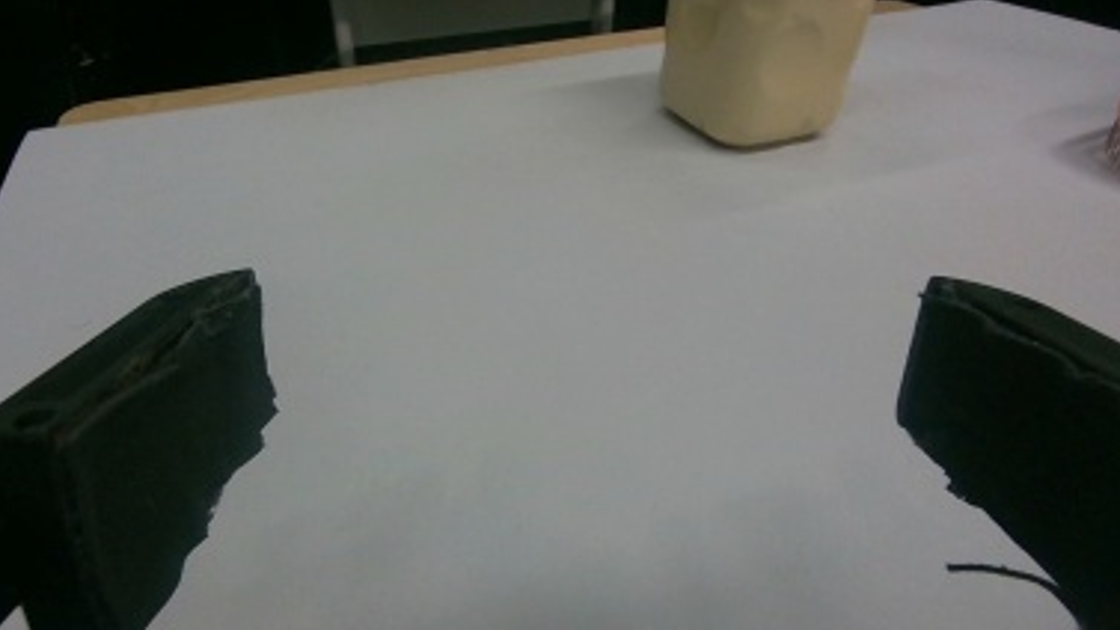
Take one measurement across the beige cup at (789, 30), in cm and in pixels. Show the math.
True span ~ 10.0 cm
Edges: (666, 19), (864, 37)
Span in the image = sqrt((864 - 666)**2 + (37 - 19)**2) = 199 px
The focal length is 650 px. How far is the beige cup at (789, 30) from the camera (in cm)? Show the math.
Depth = focal length * true span / span in the image = 650 * 10.0 / 199 = 32.7 cm
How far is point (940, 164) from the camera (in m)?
0.34
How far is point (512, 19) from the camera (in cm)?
182.0
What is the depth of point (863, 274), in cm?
26.1
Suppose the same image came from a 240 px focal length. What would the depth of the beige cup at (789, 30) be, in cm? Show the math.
Depth = focal length * true span / span in the image = 240 * 10.0 / 199 = 12.1 cm
